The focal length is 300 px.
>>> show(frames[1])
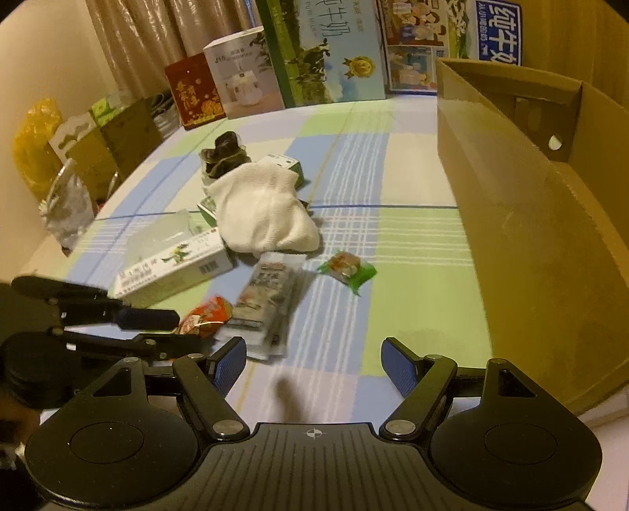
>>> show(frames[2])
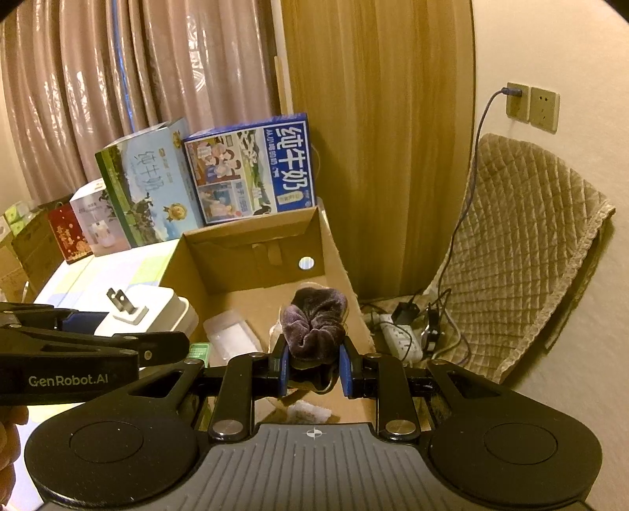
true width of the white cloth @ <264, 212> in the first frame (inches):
3
